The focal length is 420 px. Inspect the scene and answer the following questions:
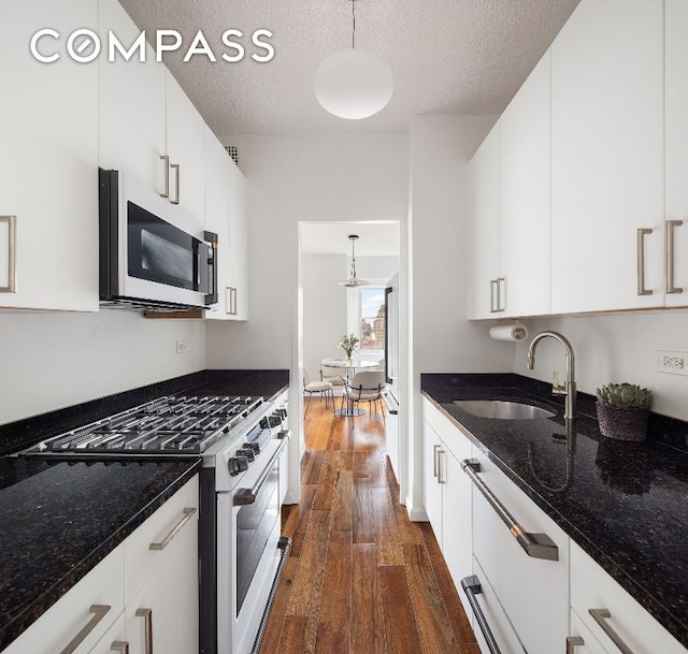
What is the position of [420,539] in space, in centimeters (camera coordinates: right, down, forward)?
(45, 124, 243)

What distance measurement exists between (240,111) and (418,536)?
2.80 metres

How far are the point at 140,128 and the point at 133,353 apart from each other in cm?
105

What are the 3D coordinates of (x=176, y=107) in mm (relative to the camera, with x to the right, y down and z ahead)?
(-707, -928, 1761)

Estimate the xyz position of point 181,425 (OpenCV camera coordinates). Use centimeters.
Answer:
(-61, 37, 155)

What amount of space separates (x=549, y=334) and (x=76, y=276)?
1.81m

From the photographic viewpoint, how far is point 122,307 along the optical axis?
1.73 metres

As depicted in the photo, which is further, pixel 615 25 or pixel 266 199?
pixel 266 199

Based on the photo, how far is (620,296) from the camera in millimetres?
1092

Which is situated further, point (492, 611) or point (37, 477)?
point (492, 611)

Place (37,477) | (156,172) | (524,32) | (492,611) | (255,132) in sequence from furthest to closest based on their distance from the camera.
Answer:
(255,132) → (524,32) → (156,172) → (492,611) → (37,477)

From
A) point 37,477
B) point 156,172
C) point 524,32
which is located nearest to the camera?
point 37,477

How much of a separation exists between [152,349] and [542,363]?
2150 mm

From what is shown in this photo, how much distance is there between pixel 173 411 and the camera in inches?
72.7

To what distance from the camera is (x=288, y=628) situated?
172 cm

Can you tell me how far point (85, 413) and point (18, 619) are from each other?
1199 mm

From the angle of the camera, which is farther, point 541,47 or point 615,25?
point 541,47

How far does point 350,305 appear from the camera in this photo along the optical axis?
7.43 m

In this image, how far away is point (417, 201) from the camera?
2.67 metres

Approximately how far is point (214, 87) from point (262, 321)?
1.43m

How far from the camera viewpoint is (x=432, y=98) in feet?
8.09

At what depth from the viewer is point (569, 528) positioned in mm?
825

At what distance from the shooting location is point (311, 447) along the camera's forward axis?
4.25m
